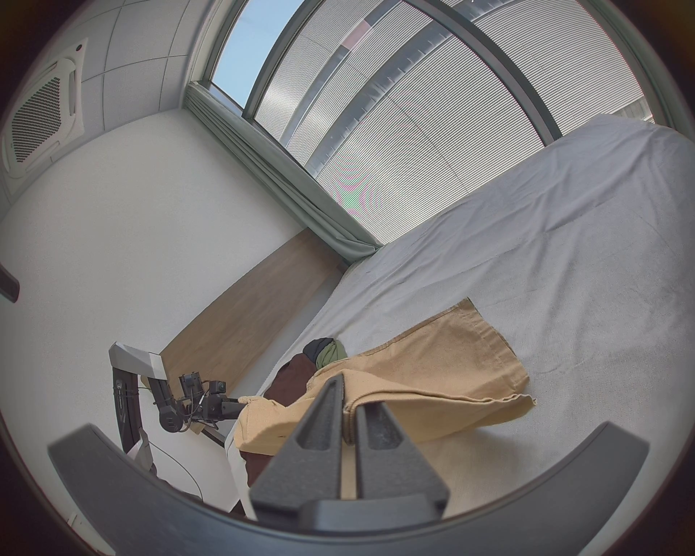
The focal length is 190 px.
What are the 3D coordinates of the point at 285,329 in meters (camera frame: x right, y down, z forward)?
(-0.364, 0.304, 1.072)

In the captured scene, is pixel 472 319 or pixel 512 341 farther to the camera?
pixel 472 319

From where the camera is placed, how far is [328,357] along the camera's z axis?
55.3cm

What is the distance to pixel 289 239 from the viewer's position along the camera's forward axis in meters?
1.340

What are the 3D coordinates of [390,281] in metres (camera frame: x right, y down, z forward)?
(0.174, 0.013, 0.740)

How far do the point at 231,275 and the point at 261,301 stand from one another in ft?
0.800

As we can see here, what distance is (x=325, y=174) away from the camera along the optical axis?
1.243 metres

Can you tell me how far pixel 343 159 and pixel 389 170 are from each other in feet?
1.048

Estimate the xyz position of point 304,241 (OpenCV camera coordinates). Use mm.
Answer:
(-325, -285, 1405)

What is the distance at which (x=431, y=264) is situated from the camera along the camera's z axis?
609 mm

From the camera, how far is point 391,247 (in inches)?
45.30

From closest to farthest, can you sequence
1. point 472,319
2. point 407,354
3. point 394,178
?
point 472,319
point 407,354
point 394,178

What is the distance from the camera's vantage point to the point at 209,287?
914 mm

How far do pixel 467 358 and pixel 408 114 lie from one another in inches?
48.22

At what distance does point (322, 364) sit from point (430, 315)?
35.0 centimetres

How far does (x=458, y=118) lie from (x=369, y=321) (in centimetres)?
116.1

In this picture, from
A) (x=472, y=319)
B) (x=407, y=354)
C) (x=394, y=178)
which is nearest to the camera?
(x=472, y=319)

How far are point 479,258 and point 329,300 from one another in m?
0.881

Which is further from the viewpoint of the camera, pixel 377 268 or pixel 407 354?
pixel 377 268

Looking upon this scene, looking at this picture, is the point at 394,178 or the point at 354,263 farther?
the point at 354,263

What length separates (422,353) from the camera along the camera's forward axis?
0.333 meters

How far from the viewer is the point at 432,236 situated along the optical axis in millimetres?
788

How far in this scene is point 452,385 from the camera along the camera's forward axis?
232 mm
